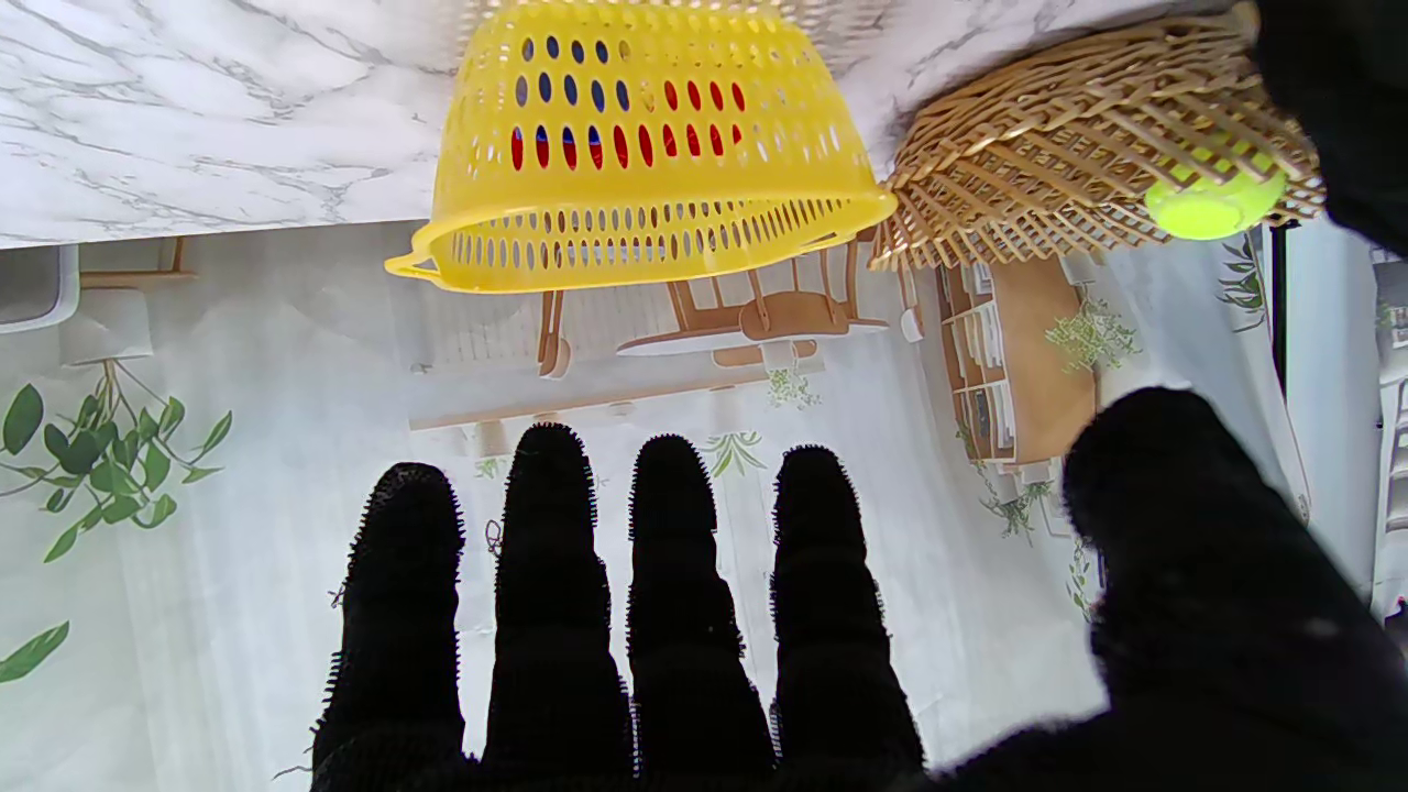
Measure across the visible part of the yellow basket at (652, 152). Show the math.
Actual span: about 12.8 cm
Opposite edges: (442, 146), (862, 146)
Apparent span = 862 - 442 = 420 px
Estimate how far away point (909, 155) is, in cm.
29.6
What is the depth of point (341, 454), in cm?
59.0
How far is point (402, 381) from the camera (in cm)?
61.5
